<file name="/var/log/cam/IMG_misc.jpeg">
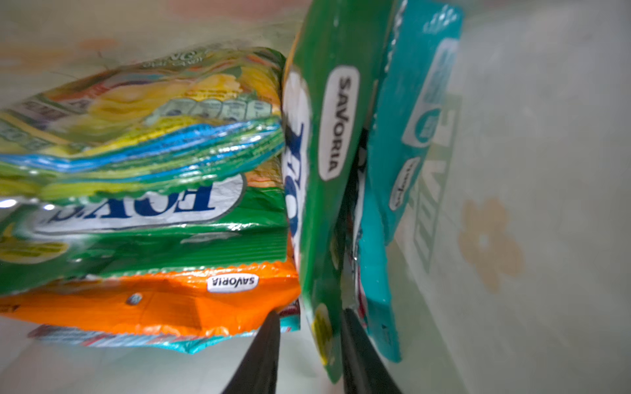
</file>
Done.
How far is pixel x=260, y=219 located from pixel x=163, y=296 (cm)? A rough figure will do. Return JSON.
{"answer_cm": 5}

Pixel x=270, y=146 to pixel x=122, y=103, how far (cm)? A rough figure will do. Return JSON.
{"answer_cm": 8}

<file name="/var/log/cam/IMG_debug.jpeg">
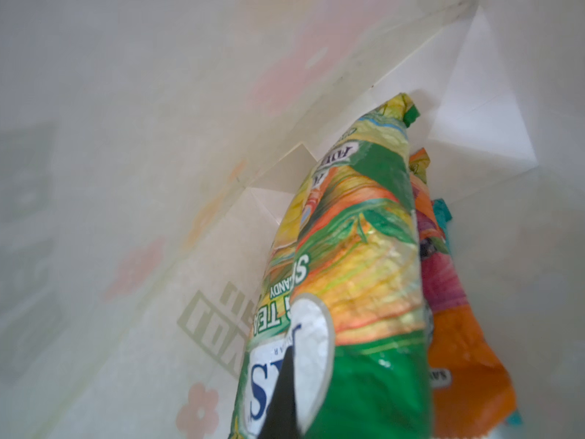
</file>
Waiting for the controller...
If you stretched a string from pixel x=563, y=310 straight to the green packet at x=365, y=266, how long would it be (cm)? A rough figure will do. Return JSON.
{"answer_cm": 16}

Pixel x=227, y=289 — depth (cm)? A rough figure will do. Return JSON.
{"answer_cm": 18}

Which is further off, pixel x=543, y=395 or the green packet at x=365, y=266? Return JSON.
{"answer": "pixel x=543, y=395"}

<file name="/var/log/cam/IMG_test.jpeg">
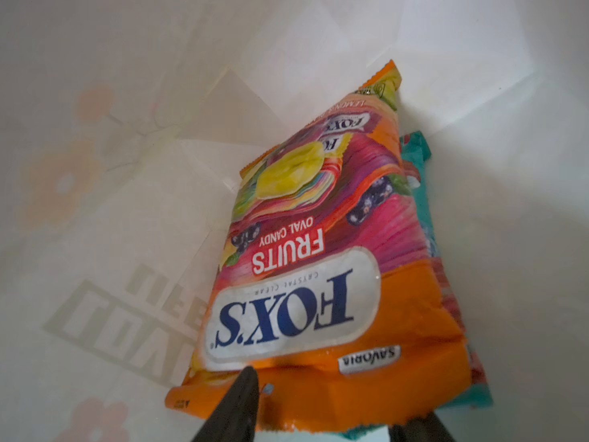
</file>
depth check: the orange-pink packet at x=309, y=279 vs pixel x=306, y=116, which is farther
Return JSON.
{"answer": "pixel x=306, y=116"}

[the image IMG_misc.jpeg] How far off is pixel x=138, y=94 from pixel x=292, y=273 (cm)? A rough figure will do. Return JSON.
{"answer_cm": 10}

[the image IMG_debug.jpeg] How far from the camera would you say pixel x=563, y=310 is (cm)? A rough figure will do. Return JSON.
{"answer_cm": 14}

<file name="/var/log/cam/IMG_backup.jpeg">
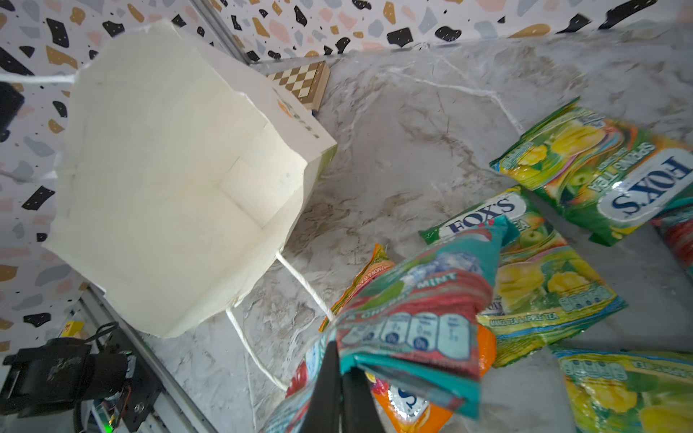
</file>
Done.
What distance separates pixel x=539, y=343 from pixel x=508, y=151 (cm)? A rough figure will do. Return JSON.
{"answer_cm": 21}

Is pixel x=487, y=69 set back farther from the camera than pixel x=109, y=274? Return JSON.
{"answer": true}

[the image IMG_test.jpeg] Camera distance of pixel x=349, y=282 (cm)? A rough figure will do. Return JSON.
{"answer_cm": 10}

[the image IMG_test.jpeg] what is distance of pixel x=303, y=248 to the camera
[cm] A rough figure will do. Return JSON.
{"answer_cm": 13}

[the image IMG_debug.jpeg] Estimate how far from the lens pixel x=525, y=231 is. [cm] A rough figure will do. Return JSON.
{"answer_cm": 16}

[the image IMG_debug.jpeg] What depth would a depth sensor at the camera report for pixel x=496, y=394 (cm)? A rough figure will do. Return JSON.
{"answer_cm": 9}

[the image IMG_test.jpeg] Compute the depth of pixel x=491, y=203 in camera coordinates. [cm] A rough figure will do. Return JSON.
{"answer_cm": 13}

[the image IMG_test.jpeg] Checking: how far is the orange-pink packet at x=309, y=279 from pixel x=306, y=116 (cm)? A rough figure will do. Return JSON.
{"answer_cm": 11}

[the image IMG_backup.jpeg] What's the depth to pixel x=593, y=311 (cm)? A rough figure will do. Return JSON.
{"answer_cm": 22}

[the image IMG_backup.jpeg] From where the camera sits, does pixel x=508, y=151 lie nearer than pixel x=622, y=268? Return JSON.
{"answer": false}

